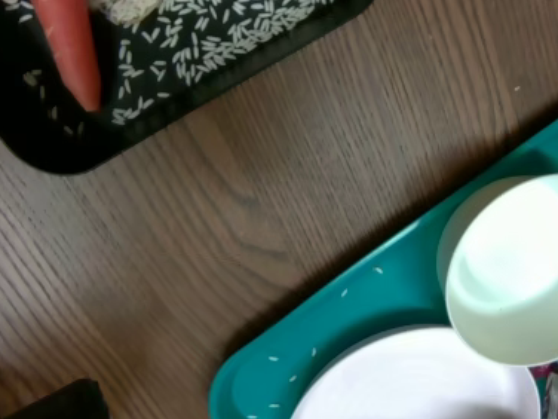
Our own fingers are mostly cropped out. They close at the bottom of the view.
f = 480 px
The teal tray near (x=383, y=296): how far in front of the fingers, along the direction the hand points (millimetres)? 190 millimetres.
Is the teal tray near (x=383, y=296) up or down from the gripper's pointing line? Down.
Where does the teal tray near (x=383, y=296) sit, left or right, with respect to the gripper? Right.
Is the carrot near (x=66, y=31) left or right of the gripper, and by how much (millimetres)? 119 millimetres to the left.
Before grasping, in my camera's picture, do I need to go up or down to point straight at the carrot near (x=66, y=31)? Up.
